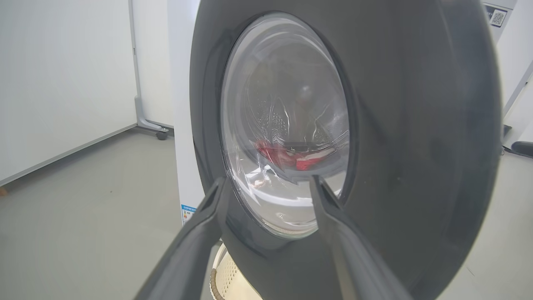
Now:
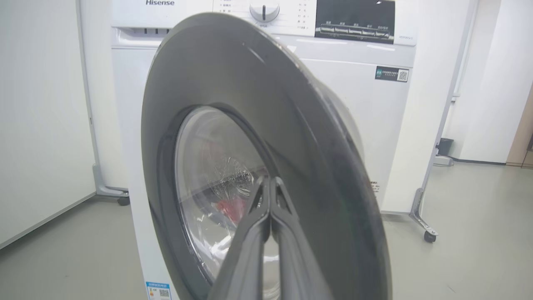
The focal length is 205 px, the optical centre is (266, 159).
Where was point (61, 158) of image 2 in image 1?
[106, 86]
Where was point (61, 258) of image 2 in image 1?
[107, 176]
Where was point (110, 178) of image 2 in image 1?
[150, 112]
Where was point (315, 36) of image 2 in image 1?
out of view
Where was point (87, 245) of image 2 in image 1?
[128, 168]
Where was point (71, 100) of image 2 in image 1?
[117, 26]
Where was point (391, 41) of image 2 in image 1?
out of view
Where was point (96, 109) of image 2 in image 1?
[140, 40]
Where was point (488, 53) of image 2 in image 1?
out of view
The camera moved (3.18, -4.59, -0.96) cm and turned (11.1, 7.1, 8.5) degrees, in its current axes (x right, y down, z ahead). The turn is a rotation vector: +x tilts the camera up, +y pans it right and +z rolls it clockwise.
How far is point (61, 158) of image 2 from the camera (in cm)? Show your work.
In image 1: (106, 86)
Lens distortion: too large to triangulate
Estimated depth: about 88.6 cm
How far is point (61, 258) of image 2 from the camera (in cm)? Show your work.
In image 1: (107, 176)
Lens distortion: too large to triangulate
Estimated depth: about 73.2 cm
